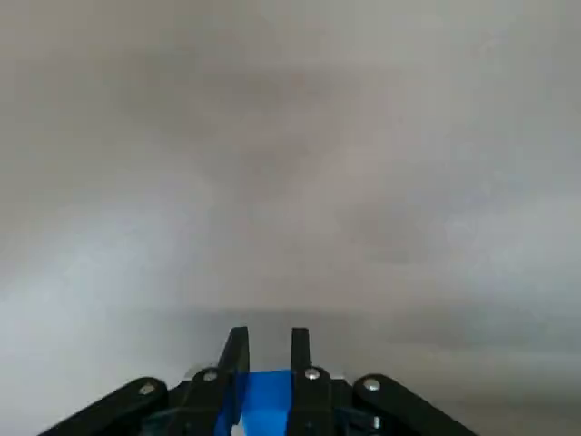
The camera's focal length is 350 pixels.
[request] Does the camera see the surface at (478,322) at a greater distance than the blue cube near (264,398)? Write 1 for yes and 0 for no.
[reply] 1
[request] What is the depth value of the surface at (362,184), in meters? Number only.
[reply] 0.183
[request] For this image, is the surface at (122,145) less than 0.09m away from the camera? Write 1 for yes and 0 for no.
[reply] 0
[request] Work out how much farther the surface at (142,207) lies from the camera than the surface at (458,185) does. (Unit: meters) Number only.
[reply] 0.031
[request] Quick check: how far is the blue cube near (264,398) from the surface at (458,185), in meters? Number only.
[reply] 0.134
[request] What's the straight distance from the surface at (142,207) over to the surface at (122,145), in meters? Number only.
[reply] 0.037
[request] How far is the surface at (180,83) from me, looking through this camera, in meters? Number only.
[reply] 0.179
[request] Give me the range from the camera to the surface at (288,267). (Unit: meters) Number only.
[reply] 0.206
